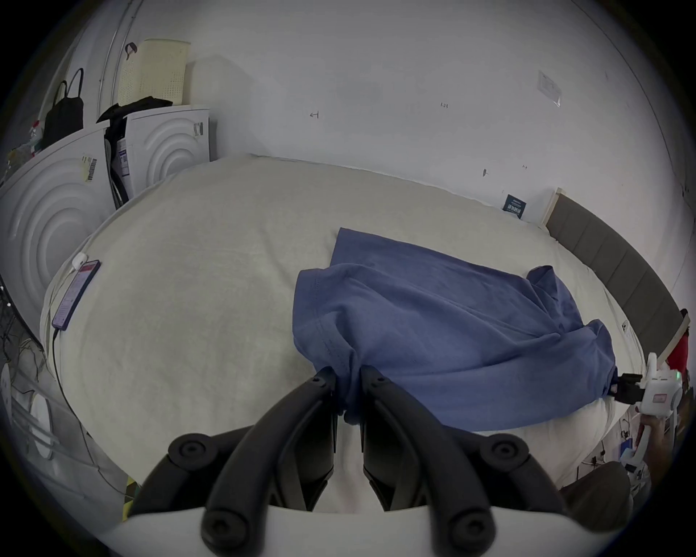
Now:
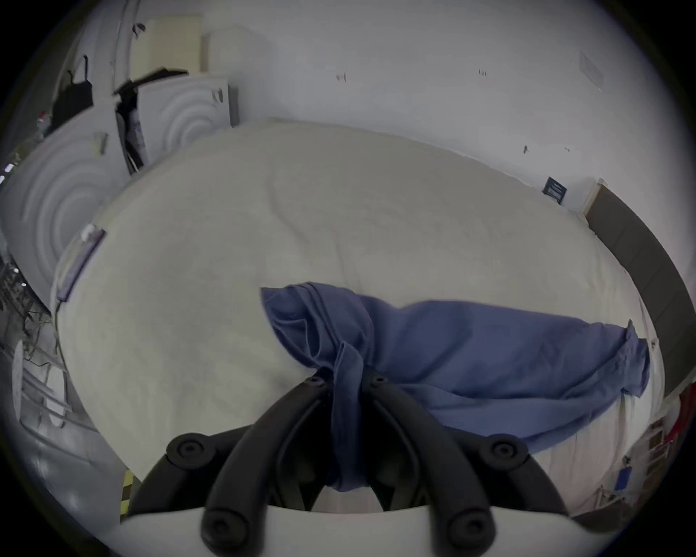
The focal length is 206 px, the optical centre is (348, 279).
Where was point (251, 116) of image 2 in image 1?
[229, 152]
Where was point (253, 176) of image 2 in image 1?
[243, 216]
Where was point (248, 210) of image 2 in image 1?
[247, 250]
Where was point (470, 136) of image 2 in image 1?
[432, 165]
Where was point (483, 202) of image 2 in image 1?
[444, 231]
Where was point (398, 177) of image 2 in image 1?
[369, 215]
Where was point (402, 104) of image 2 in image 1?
[370, 138]
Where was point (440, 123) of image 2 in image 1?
[404, 155]
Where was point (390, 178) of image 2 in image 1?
[363, 217]
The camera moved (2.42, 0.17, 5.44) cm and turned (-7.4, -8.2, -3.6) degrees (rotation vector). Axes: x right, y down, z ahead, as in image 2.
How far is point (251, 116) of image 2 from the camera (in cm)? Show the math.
Same point in image 1: (229, 152)
Lens distortion: too large to triangulate
Estimated depth ≈ 87.5 cm
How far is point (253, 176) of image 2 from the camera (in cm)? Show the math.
Same point in image 1: (243, 216)
Lens distortion: too large to triangulate
Estimated depth ≈ 30.4 cm
